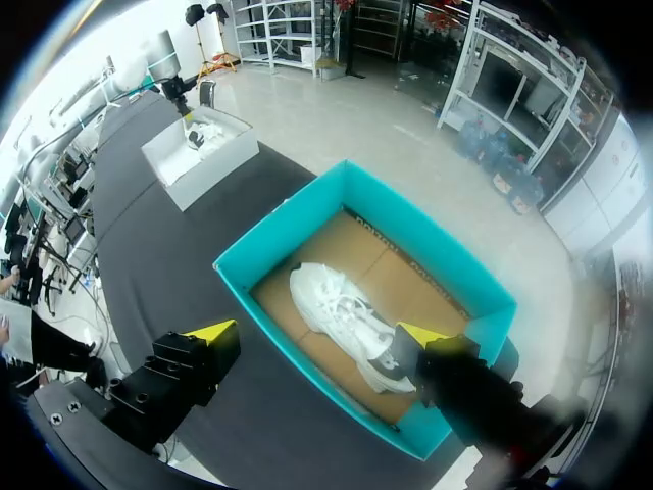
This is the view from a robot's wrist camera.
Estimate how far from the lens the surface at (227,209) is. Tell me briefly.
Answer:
50 cm, roughly.
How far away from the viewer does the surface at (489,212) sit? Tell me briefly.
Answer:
Roughly 145 cm from the viewpoint.
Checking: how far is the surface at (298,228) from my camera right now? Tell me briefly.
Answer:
The depth is 40 cm.
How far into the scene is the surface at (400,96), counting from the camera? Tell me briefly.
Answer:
The depth is 230 cm.
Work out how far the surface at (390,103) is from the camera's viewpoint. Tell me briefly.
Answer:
Approximately 218 cm.
